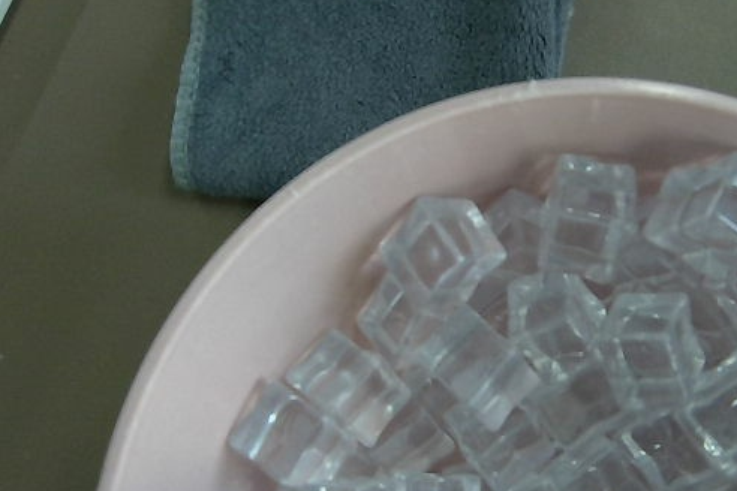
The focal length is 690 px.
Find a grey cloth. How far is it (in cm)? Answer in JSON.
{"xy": [342, 20], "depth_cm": 23.4}
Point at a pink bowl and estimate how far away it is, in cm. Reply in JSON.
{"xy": [279, 283], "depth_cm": 17.4}
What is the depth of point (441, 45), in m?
0.235
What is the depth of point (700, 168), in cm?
16.6
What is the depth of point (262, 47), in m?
0.232
